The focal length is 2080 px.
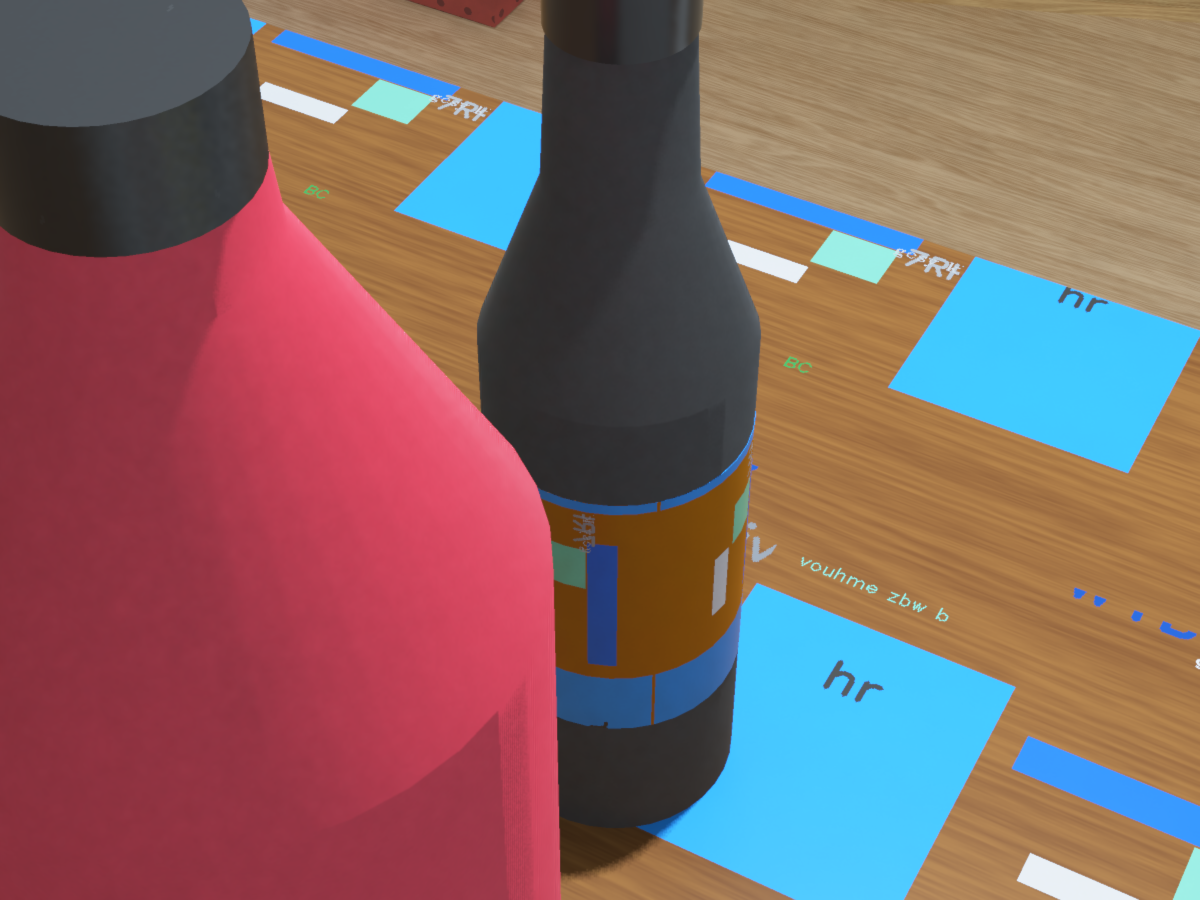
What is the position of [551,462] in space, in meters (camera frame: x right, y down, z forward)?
(-0.010, 0.003, 0.429)

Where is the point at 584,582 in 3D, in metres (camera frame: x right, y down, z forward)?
(-0.003, 0.029, 0.451)

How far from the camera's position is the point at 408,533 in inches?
9.27

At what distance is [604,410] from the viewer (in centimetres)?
41.5

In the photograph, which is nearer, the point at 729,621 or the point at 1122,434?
the point at 729,621

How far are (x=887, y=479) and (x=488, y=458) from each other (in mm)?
357

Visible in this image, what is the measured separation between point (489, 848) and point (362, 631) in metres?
0.044

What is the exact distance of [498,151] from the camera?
0.712m

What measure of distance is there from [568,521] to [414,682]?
203 mm

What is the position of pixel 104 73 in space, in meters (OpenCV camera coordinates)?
(-0.048, -0.037, 0.203)

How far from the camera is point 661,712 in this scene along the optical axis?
484mm

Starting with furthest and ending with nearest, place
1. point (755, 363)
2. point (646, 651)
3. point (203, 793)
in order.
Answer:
1. point (646, 651)
2. point (755, 363)
3. point (203, 793)

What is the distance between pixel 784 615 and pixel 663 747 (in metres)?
0.081

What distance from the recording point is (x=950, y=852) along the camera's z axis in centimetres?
50.8

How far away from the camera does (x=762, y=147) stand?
1.995 metres

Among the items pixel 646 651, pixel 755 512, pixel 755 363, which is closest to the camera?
pixel 755 363

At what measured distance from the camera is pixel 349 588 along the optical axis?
0.230 m

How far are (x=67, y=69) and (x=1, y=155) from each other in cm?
1.1

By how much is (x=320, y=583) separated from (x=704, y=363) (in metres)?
0.199

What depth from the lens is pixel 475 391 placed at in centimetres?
62.6

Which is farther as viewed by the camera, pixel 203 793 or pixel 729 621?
pixel 729 621

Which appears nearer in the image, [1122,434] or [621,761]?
[621,761]

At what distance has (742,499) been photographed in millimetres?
457
